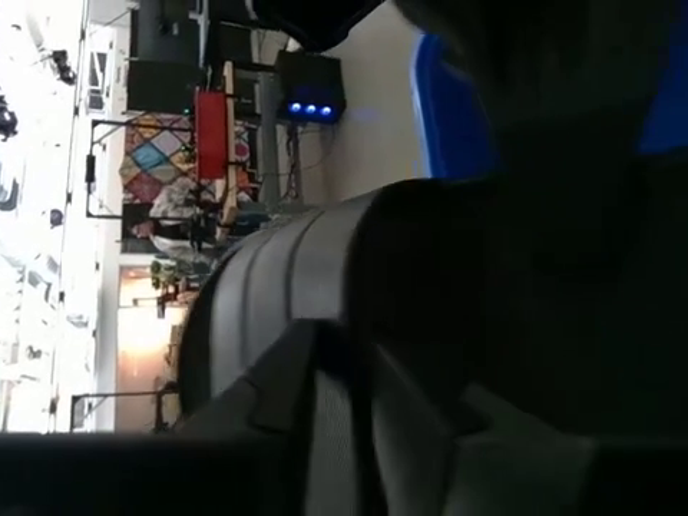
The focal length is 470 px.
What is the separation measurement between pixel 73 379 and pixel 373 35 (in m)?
3.788

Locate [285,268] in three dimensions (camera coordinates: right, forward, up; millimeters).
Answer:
(-15, 120, -3)

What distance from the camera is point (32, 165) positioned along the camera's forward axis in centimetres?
387.8

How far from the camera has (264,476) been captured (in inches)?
1.54

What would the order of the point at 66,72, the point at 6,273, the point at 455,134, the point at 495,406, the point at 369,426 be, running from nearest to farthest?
the point at 495,406, the point at 369,426, the point at 455,134, the point at 6,273, the point at 66,72

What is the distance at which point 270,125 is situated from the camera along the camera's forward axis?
11.999 ft

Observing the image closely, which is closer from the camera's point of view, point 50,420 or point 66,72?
point 50,420

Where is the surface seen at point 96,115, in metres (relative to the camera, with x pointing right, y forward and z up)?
(-2.422, 4.348, 1.399)

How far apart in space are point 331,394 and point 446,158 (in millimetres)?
423

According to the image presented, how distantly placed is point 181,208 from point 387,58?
1957 millimetres

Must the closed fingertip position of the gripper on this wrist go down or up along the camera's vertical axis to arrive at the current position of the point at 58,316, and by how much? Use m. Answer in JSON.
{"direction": "down", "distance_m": 0.501}

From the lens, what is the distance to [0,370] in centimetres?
335.3

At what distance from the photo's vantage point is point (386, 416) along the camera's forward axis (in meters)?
0.085

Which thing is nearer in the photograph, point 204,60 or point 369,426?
point 369,426

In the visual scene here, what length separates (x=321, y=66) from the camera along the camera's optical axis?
144.17 inches

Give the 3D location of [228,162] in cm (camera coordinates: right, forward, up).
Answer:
(-85.6, 337.9, 70.4)

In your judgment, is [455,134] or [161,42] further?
[161,42]

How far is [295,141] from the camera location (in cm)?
396.3

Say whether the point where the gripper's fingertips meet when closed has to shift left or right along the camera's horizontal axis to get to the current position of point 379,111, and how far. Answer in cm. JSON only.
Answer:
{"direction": "right", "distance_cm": 22.4}

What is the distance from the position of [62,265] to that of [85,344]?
29.96 inches

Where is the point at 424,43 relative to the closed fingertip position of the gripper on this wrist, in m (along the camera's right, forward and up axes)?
(0.087, 0.408, 0.255)

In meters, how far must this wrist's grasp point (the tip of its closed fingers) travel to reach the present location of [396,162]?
2.835

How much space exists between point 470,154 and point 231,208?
120.26 inches

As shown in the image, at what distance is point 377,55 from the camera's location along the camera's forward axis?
3144 mm

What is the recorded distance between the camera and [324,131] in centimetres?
395.1

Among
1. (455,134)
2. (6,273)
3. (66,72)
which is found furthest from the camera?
(66,72)

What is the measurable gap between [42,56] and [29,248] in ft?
6.094
